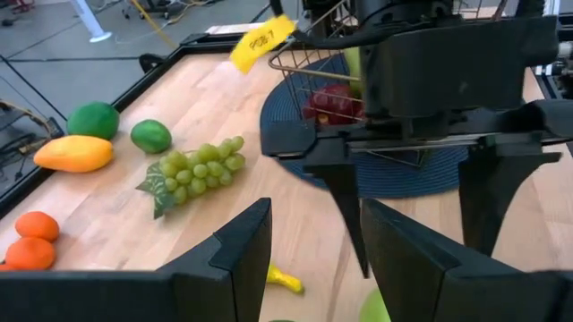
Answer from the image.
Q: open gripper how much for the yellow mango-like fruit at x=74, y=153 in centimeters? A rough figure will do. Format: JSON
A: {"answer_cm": 6}
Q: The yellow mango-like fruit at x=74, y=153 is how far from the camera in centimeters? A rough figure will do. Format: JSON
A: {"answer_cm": 43}
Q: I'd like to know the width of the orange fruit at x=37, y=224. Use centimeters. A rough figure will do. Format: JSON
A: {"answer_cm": 3}
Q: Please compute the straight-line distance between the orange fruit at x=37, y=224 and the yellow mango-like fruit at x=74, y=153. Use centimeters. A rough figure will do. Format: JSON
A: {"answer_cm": 13}
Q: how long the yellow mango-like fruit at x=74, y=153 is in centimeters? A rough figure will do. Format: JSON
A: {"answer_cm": 11}
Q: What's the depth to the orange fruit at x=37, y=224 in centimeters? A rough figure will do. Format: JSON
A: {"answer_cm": 35}
